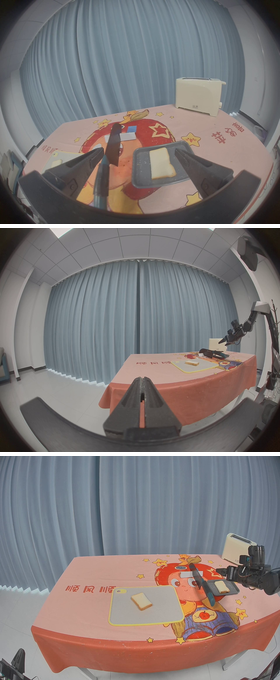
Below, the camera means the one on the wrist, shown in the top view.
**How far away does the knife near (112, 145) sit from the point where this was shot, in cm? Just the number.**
18.6

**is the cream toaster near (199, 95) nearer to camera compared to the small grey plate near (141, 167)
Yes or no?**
no

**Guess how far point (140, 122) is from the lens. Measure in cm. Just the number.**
34.8

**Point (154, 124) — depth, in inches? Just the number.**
12.5

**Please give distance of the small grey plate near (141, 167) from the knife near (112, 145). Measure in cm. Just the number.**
9.3

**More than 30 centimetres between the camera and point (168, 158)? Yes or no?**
no

